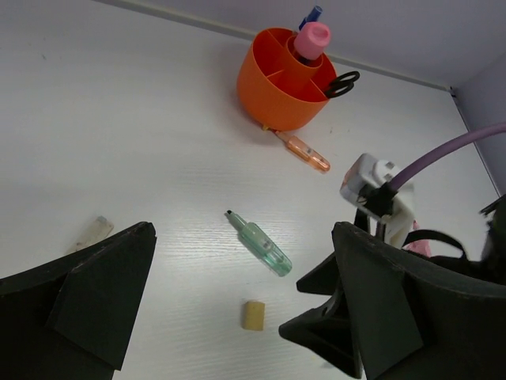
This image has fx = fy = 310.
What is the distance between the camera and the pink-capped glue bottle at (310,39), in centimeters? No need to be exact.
41 centimeters

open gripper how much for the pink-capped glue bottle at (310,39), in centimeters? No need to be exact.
4 centimeters

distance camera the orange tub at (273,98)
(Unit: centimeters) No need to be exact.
44 centimeters

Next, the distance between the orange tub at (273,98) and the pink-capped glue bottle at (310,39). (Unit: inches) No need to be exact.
4 inches

